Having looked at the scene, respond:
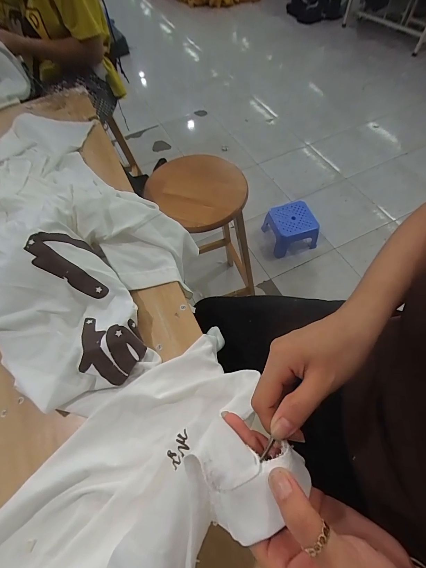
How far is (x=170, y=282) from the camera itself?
0.475m

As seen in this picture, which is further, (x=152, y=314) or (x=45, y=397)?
(x=152, y=314)

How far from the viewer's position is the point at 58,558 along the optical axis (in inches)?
11.53

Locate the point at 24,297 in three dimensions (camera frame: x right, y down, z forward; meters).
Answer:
(-0.281, 0.020, 0.399)

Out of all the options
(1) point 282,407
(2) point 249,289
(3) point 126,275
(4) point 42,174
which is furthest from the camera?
(2) point 249,289

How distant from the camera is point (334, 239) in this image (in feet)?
4.684

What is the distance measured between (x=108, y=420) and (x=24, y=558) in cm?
15.6

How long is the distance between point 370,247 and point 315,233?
32.3 centimetres

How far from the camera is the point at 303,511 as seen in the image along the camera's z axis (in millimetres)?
154

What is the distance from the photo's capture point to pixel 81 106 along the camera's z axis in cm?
76.6

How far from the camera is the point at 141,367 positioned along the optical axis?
39.6 centimetres

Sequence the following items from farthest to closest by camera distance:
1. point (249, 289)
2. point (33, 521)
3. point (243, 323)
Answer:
point (249, 289)
point (243, 323)
point (33, 521)

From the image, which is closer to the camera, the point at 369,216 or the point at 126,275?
the point at 126,275

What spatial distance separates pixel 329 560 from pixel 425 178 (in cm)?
201.6

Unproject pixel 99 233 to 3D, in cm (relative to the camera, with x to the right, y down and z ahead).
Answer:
(-19.1, -8.4, 44.7)

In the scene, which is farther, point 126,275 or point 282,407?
point 126,275

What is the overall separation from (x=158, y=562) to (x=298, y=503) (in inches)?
5.50

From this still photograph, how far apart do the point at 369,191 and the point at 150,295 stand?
5.266ft

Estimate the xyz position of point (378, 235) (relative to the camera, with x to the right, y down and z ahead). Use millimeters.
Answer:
(881, -255, 1420)

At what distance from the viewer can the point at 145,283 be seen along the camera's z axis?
1.543 ft

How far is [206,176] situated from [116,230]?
1.240 ft

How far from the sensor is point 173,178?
2.417 ft

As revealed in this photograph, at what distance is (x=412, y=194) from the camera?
1.556 m
